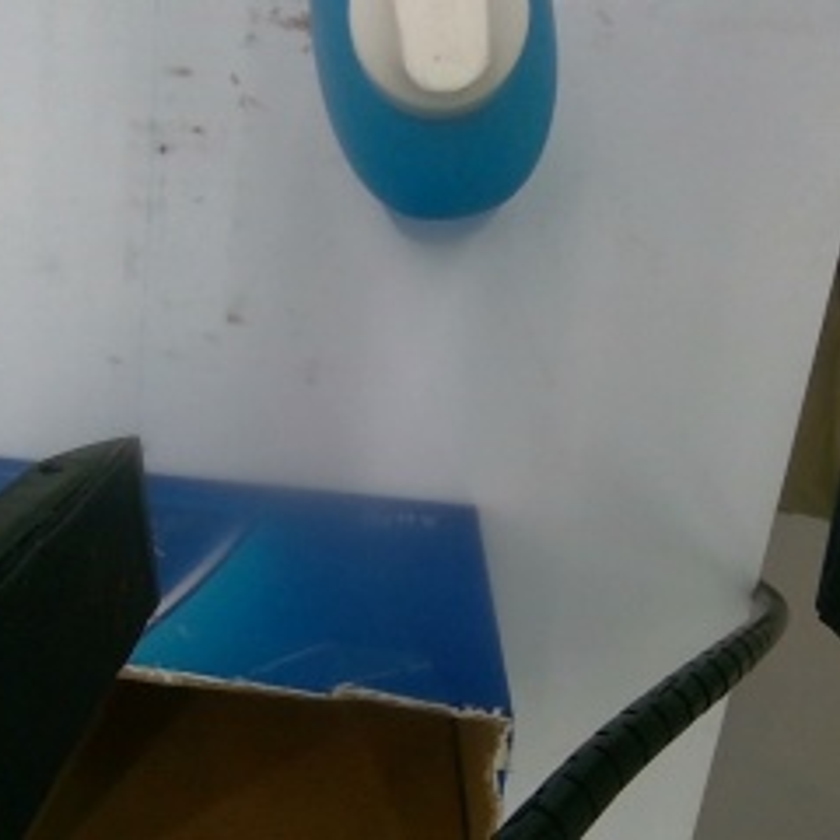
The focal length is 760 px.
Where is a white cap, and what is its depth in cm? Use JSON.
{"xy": [439, 47], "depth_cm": 12.9}
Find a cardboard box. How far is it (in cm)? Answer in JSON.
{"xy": [309, 719], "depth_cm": 33.5}
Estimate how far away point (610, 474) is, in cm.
35.0
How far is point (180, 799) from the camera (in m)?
0.276
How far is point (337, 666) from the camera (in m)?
0.203
